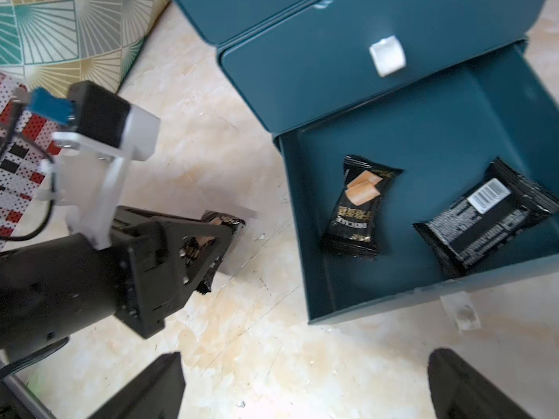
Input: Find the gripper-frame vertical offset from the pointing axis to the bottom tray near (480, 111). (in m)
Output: Up by 0.064 m
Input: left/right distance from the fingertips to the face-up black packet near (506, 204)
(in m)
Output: Right by 0.150 m
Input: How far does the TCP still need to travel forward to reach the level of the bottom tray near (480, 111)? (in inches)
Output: About 7.7 in
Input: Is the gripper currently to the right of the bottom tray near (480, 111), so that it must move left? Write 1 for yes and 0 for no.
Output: 0
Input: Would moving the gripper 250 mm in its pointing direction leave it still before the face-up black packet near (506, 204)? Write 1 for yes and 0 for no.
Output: 0
